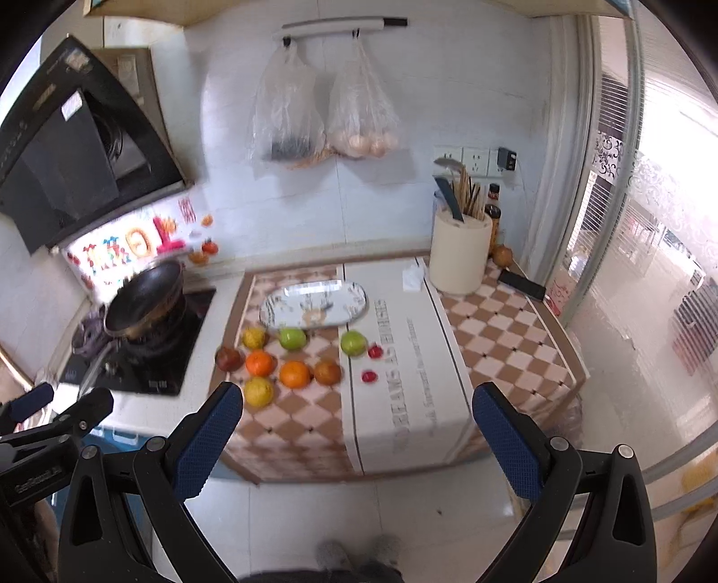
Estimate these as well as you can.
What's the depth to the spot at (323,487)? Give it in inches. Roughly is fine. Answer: 40
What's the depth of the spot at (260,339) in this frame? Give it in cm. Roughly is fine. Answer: 62
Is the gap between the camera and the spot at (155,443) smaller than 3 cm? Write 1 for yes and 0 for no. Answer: 0
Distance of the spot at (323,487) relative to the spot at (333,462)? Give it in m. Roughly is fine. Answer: 0.65
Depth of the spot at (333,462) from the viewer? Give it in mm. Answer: 557
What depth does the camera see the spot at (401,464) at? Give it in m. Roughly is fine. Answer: 0.62
